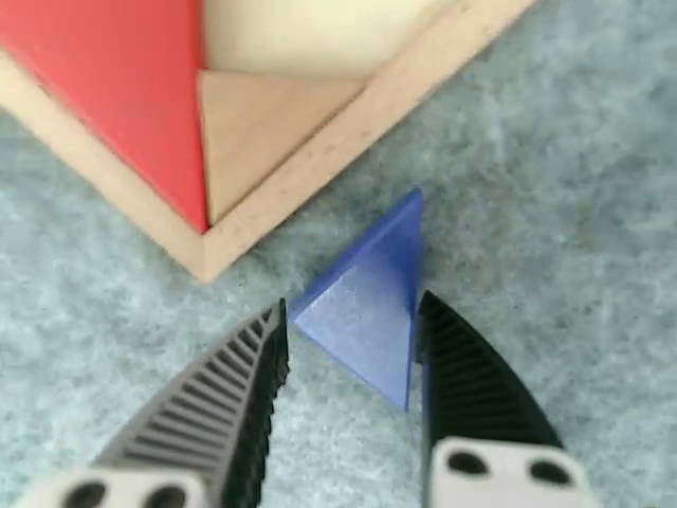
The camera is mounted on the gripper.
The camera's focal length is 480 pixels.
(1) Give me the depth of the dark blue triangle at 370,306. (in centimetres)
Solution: Around 12.0 centimetres
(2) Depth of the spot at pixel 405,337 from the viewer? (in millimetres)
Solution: Around 123 millimetres
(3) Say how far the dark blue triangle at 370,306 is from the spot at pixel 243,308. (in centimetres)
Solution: Around 3.7 centimetres
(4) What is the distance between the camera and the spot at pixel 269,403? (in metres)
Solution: Around 0.103 metres
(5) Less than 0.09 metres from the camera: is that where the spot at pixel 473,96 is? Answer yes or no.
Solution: No
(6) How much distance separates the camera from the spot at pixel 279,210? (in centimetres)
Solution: Around 11.3 centimetres
